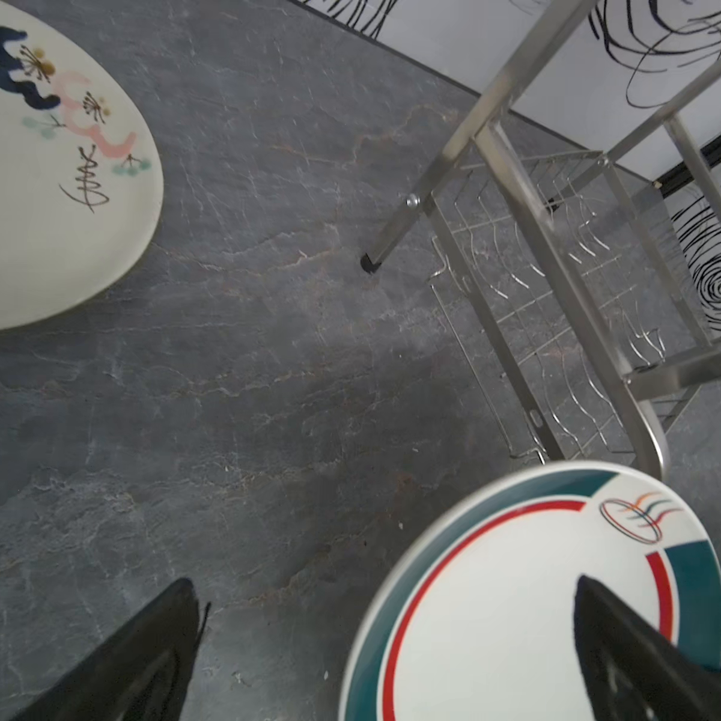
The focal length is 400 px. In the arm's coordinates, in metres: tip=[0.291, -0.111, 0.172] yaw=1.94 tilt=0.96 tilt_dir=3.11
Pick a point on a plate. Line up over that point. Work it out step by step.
Plate: pixel (462, 647)
Going straight down, the gripper lands at: (241, 566)
Gap right in the image ~ 0.091 m
Gap up in the image ~ -0.033 m
Image right, in the arm's axes = (cos(yaw), sin(yaw)) = (cos(1.94), sin(1.94)) = (-0.361, 0.933)
Image up, in the arm's axes = (-sin(yaw), cos(yaw)) = (-0.933, -0.361)
Move = gap right * image right + gap up * image up = 0.091 * (-0.361, 0.933) + (-0.033) * (-0.933, -0.361) = (-0.002, 0.097) m
New position = tip + move = (0.291, -0.111) + (-0.002, 0.097) = (0.289, -0.014) m
Length of the move = sqrt((-0.002)**2 + 0.097**2) = 0.097 m
Lined up already (within 0.02 m)? 0.097 >= 0.02, so no
